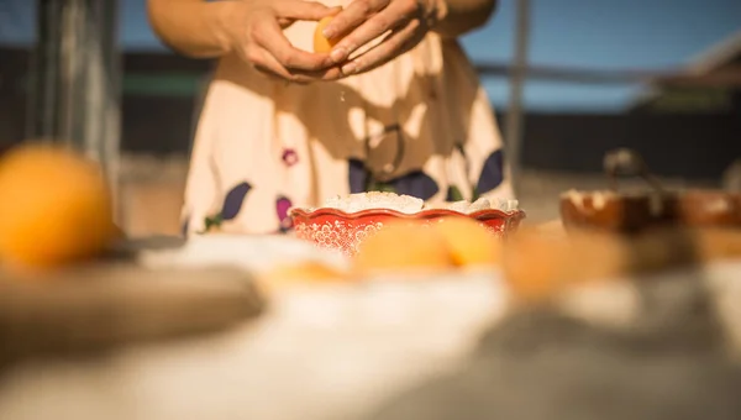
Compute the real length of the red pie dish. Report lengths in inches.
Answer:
11.0 inches.
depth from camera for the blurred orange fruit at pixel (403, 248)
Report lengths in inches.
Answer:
33.6 inches.
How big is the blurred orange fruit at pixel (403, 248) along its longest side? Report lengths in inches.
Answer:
3.0 inches.
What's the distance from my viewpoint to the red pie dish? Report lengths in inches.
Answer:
47.6 inches.
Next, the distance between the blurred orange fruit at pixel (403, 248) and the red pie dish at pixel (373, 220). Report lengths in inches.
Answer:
14.0 inches.
